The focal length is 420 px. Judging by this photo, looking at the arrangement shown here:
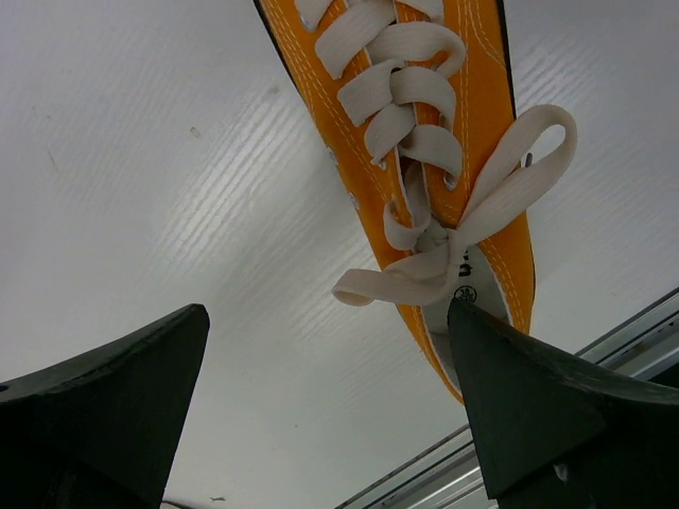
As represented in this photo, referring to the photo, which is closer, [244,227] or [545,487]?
[545,487]

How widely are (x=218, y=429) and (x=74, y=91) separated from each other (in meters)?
0.229

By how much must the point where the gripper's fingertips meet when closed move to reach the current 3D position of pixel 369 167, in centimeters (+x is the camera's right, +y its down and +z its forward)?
(1.5, -5.2, 0.3)

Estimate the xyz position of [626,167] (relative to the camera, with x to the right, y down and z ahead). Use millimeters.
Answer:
(134, -43, 195)

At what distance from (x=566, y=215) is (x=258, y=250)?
160 mm

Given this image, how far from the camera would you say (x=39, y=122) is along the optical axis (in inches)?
8.20

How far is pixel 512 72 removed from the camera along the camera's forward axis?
18.2 cm

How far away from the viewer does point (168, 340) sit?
0.374ft

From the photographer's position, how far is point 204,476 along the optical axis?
32.3 centimetres

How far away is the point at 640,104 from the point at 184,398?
0.218 metres

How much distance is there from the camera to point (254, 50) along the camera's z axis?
186mm

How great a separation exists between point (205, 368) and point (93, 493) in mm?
197

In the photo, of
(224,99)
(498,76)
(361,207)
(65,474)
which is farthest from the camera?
(224,99)

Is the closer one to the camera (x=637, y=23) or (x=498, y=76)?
(x=498, y=76)

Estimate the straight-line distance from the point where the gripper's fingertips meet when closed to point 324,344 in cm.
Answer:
11.2

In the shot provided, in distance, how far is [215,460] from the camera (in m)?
0.313

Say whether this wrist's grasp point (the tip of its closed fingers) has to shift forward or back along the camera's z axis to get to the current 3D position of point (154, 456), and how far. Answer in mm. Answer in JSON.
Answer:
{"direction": "back", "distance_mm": 44}

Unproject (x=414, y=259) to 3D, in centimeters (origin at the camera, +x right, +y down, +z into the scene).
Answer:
(2.6, 0.1, 15.0)

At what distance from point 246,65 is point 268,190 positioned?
2.33 inches

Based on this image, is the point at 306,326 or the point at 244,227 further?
the point at 306,326

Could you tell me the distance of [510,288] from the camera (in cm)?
16.6

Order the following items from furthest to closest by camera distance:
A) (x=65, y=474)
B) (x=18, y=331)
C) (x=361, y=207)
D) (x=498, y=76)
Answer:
1. (x=18, y=331)
2. (x=361, y=207)
3. (x=498, y=76)
4. (x=65, y=474)

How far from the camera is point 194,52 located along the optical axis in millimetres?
188

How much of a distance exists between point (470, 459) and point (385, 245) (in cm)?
20.6

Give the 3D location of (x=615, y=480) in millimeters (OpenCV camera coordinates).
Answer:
(41, 33, 62)

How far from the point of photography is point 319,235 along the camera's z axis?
22.4 centimetres

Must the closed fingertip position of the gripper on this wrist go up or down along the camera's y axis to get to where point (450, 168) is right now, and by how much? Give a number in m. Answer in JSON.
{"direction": "up", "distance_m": 0.049}
